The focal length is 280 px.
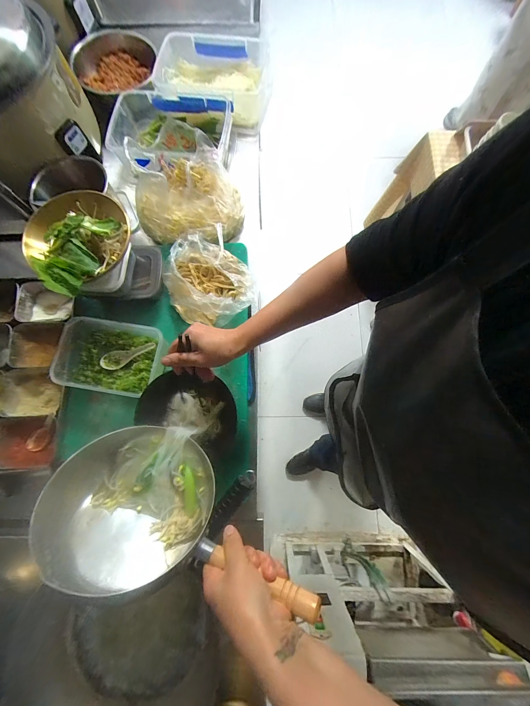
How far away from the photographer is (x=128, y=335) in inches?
24.69

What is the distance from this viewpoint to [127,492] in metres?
0.448

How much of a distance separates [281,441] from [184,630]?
873 mm

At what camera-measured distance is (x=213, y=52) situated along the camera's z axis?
2.507ft

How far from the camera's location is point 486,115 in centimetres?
159.3

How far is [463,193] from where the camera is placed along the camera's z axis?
250 mm

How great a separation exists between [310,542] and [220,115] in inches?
63.77

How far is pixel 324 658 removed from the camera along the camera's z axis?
0.883ft

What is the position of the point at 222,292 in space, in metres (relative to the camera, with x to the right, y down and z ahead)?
(-0.099, -0.141, 0.649)

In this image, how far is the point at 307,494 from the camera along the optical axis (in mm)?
1321

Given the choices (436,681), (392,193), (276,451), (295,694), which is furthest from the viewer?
(276,451)

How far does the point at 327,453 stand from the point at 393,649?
0.598m

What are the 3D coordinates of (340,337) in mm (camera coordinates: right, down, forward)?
(397, -81, 1445)

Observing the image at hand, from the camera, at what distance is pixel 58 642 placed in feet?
1.679

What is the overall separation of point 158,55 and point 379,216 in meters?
0.960

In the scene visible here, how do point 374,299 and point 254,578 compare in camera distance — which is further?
point 374,299

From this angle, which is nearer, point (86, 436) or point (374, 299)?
point (374, 299)

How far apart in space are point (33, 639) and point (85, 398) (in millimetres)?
431

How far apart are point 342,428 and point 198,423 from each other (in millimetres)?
281

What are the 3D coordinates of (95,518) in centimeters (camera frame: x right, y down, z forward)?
(-26.1, 25.5, 42.6)

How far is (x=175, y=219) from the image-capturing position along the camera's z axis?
65.8 centimetres

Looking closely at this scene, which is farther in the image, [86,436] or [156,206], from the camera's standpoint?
[156,206]

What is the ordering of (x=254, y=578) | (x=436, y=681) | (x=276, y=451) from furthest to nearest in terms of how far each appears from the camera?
1. (x=276, y=451)
2. (x=436, y=681)
3. (x=254, y=578)
